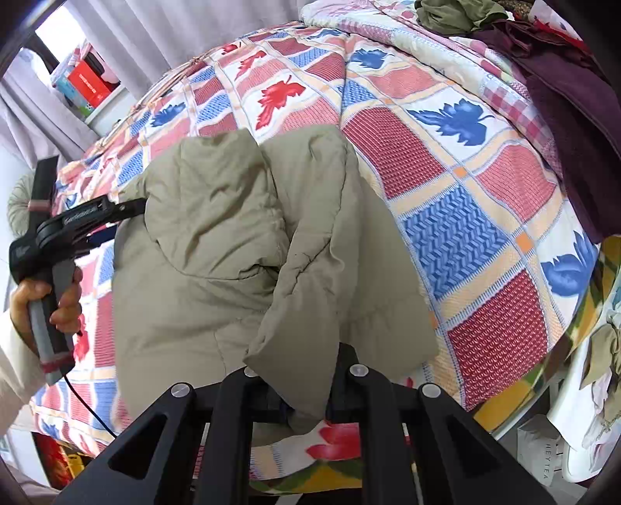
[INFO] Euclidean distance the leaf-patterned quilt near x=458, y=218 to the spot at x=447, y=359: 14 centimeters.
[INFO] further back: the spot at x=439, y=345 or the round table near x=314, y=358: Round table not found.
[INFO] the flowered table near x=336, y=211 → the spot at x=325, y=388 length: Not in the image.
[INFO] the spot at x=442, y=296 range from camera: 17 centimeters.
